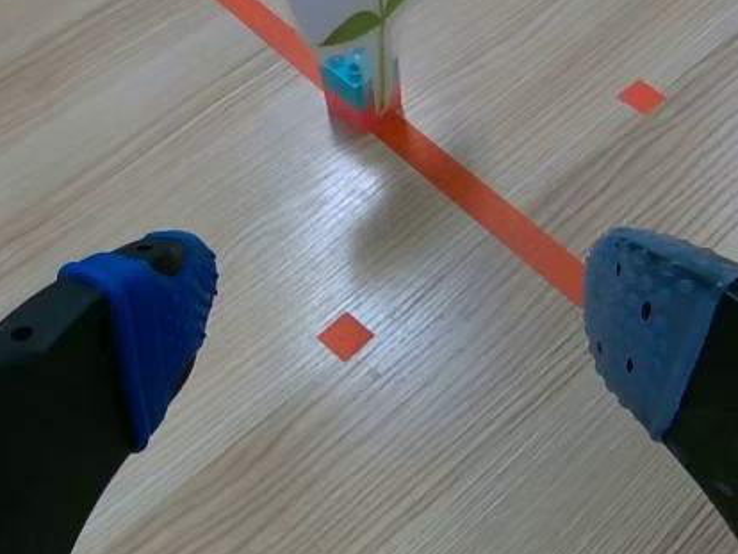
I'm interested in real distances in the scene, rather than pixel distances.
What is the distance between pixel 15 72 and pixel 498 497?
1.334 feet

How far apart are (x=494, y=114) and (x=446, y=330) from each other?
0.137m

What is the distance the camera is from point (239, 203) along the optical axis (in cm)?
38.7

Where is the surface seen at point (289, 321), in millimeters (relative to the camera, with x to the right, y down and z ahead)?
(-40, 22, 351)

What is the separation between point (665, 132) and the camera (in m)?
0.382

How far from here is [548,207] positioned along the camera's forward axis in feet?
1.204

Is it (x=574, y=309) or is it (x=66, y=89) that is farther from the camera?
(x=66, y=89)

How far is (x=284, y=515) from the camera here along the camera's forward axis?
307 millimetres

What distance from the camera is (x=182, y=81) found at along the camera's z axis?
1.437 feet

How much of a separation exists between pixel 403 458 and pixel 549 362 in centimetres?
8.0

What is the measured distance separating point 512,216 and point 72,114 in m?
0.281

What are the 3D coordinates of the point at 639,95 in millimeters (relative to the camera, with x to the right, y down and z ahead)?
(153, -104, 396)

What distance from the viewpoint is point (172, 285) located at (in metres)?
0.109

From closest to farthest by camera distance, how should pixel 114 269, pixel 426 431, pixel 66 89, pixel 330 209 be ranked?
pixel 114 269 → pixel 426 431 → pixel 330 209 → pixel 66 89

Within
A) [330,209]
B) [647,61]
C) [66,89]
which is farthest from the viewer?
[66,89]

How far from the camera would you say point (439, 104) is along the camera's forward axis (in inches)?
16.02

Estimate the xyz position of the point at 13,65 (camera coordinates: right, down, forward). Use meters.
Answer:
(-0.244, -0.146, 0.462)

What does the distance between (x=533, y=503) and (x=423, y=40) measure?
0.280 meters

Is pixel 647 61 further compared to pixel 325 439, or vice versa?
pixel 647 61

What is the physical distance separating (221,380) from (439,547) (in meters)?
0.125

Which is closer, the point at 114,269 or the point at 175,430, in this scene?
the point at 114,269

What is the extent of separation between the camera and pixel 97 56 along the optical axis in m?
0.457

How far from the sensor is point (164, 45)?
0.455 meters
